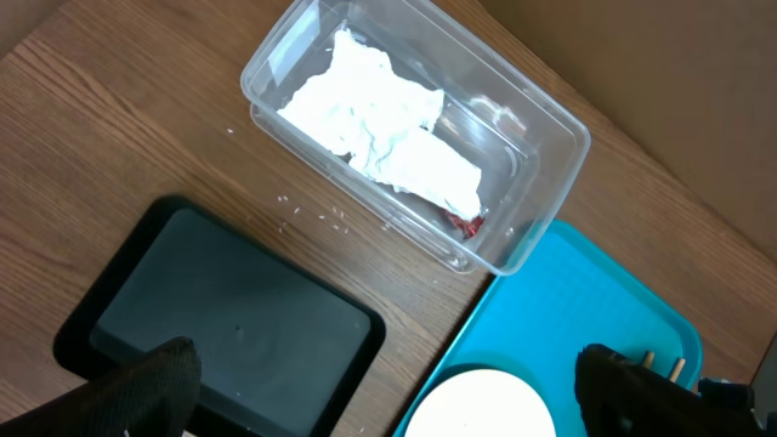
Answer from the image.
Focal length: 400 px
Input: what's the side-to-side gap from the fingers to the black tray at (219, 317)
Tell me briefly.
Output: 0.182 m left, approximately.
Input: Determine if the end effector, advanced 0.75 m along its pointing direction, would still be short of the red-and-white wrapper at (461, 221).
Output: no
Input: how far do I still have to push forward to be even with the black tray at (219, 317)
Tell me briefly.
Output: Roughly 0.258 m.
Input: Checking alignment with the red-and-white wrapper at (461, 221): does the arm go left or right? Tell me briefly.
Output: Confirmed: right.
